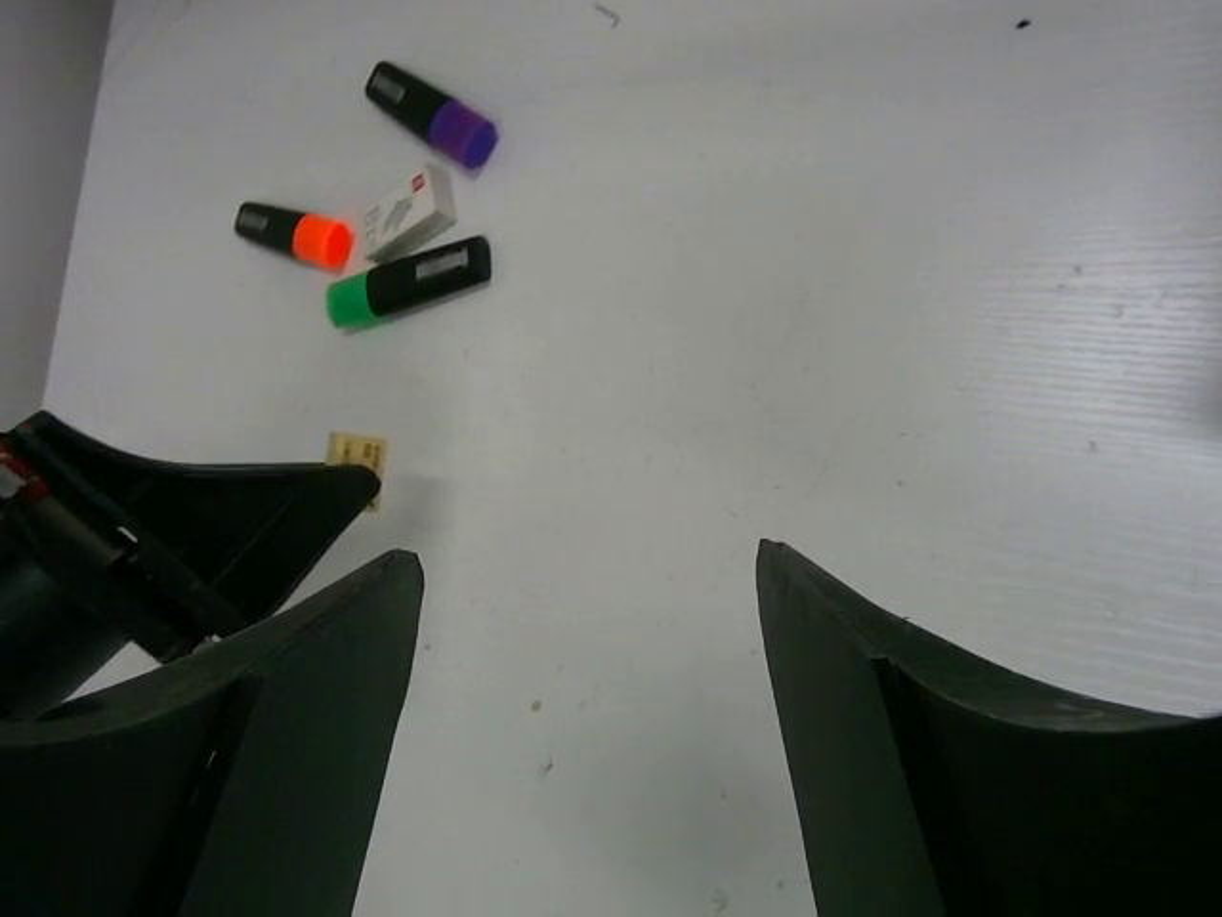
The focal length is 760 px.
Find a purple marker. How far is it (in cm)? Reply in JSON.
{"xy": [434, 117], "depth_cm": 38.4}
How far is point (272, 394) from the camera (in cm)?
45.8
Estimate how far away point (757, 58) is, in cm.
31.3
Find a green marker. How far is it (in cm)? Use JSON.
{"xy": [409, 281], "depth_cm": 38.5}
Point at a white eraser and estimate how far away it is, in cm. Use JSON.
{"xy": [409, 209], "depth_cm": 38.8}
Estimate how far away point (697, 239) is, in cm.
32.0
